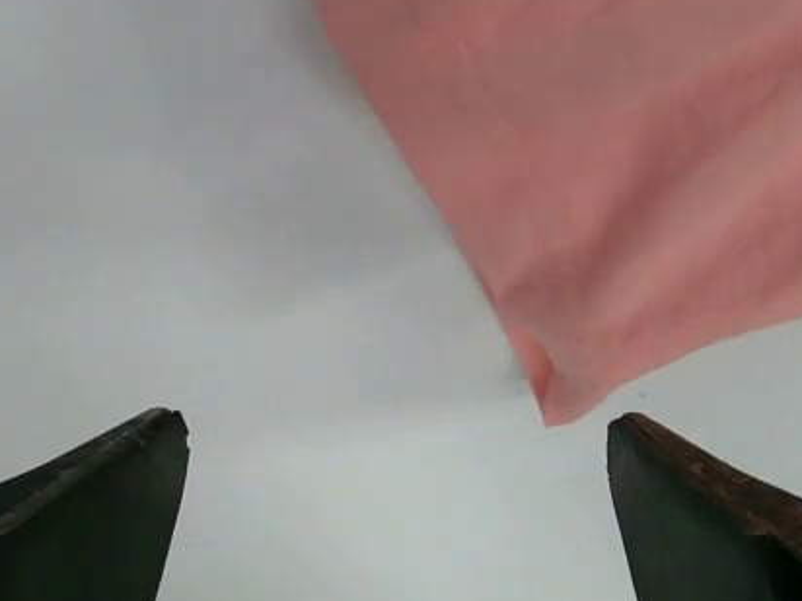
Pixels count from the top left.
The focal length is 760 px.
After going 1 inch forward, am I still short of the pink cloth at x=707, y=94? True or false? True
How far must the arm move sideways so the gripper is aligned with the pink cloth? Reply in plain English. The lateral offset of the pink cloth from the gripper fingertips is 2.6 inches right.
